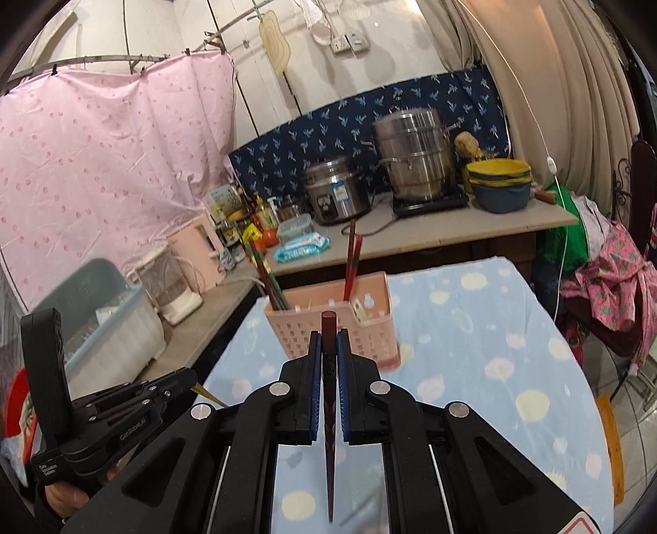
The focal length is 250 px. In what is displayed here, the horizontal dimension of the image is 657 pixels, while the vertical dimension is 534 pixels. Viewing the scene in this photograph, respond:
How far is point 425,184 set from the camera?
799 mm

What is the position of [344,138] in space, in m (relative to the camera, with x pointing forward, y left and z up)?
(1.093, -0.069, 0.659)

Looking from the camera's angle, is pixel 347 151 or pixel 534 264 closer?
pixel 534 264

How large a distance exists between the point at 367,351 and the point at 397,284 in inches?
9.73

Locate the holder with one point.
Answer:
[370,337]

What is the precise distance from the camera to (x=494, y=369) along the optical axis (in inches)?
11.99

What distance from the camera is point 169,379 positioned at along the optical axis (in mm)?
155

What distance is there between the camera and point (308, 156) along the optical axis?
1.189 m

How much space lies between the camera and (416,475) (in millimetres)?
43

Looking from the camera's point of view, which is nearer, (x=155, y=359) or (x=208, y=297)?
(x=155, y=359)

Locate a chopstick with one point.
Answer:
(329, 394)

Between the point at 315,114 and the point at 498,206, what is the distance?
0.910 m

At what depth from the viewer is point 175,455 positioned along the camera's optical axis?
0.048m

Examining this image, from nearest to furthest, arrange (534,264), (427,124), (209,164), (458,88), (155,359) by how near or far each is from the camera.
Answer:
(155,359) < (427,124) < (534,264) < (458,88) < (209,164)

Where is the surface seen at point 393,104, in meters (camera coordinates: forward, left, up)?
(0.944, -0.288, 0.783)

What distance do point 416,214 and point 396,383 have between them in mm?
660

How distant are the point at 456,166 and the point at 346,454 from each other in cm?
103.8

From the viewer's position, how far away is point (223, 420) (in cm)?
6.8

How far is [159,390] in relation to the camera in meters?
0.140
